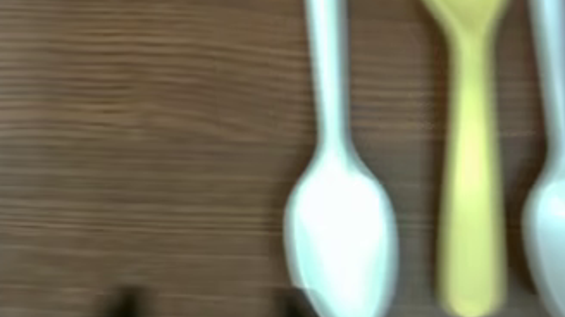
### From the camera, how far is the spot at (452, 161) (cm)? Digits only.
21.4

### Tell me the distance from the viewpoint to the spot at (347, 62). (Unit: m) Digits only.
0.211

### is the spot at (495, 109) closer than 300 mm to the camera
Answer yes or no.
Yes

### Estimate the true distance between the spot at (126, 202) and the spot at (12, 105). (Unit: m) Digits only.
0.053

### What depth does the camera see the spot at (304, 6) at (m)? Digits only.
0.206

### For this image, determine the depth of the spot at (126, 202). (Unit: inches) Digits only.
7.9

